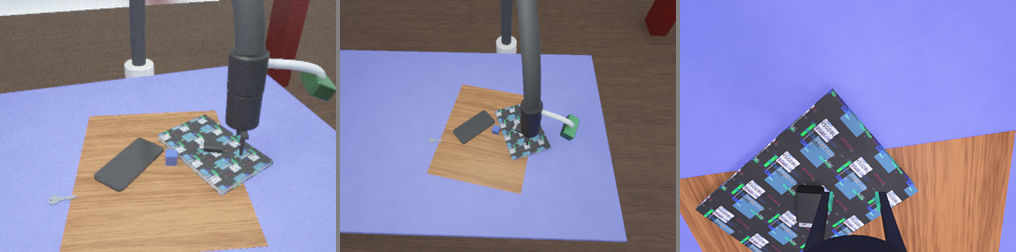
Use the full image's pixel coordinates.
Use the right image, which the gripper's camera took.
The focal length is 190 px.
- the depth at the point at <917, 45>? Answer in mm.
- 162 mm
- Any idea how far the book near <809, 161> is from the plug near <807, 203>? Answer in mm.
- 43 mm
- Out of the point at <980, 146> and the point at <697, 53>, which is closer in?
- the point at <697, 53>
